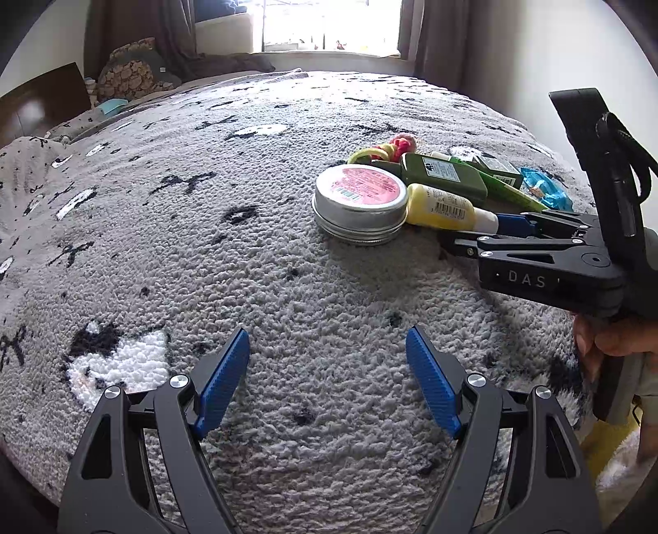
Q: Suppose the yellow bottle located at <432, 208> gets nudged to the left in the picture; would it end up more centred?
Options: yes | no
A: yes
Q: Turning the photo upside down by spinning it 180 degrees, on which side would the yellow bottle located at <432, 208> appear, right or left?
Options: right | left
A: left
